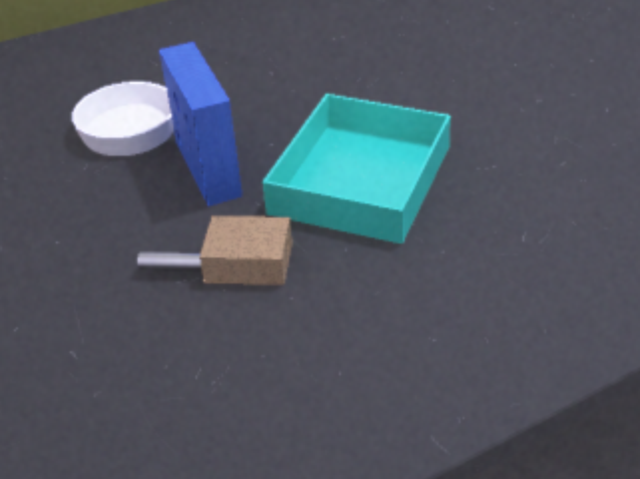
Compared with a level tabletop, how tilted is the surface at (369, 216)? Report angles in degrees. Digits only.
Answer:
90
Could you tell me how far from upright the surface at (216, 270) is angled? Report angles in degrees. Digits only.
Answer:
0
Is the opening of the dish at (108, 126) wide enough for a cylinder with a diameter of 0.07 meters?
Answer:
yes
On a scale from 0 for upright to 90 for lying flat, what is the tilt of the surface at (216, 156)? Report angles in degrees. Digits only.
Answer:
0
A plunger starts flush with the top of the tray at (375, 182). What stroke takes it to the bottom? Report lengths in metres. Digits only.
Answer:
0.04
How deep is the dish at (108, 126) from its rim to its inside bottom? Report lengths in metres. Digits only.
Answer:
0.03
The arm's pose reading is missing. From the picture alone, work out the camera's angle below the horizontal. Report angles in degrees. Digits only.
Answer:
41
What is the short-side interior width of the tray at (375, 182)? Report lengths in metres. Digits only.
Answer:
0.15
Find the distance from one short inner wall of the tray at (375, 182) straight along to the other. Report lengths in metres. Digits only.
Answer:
0.17
